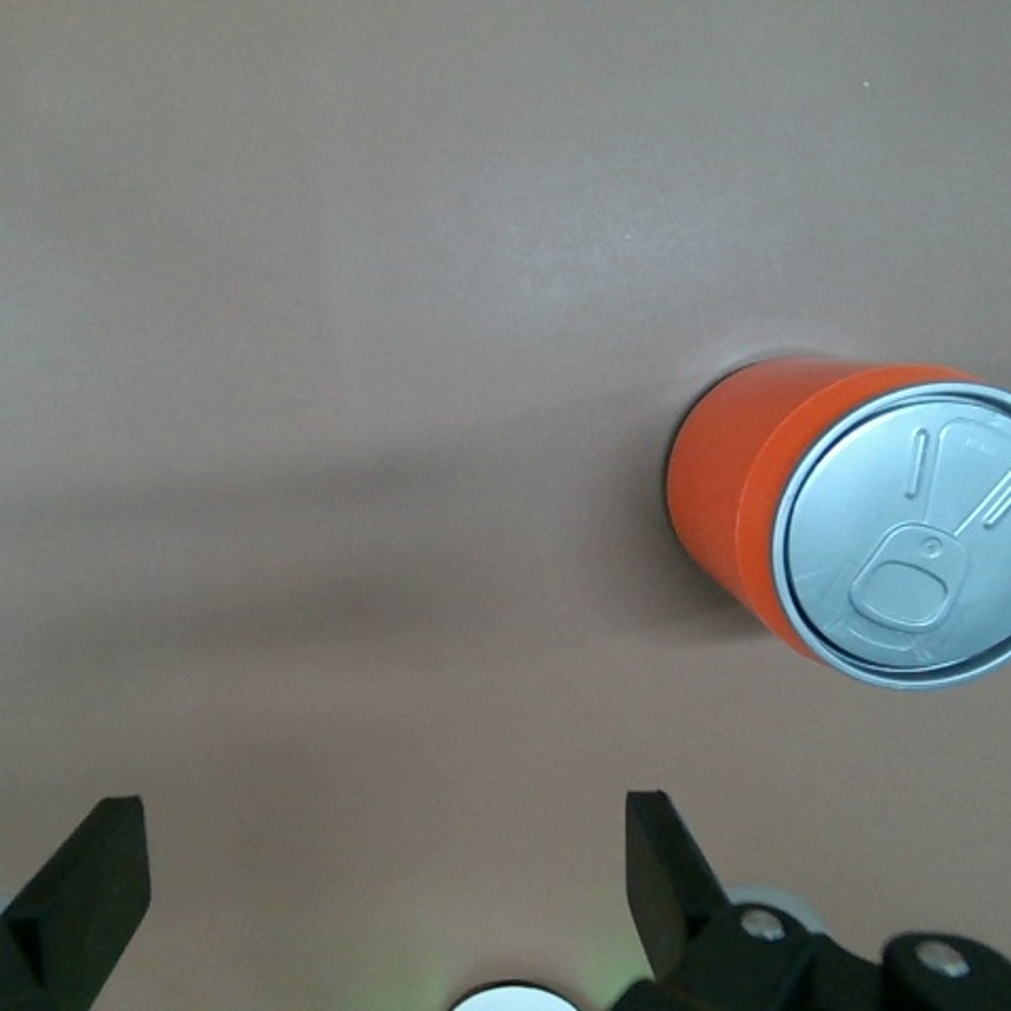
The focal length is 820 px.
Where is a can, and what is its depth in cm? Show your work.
Position in the image: (896, 514)
Edges: (813, 656), (941, 367)
Apparent span = sqrt((941 - 813)^2 + (656 - 367)^2) = 316 px
True span ≈ 16.6 cm
Distance from the camera = focal length * true span / apparent span = 820 * 16.6 / 316 = 43.1 cm
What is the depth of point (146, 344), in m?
0.62
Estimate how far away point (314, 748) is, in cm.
68.3
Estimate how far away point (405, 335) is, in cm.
60.7
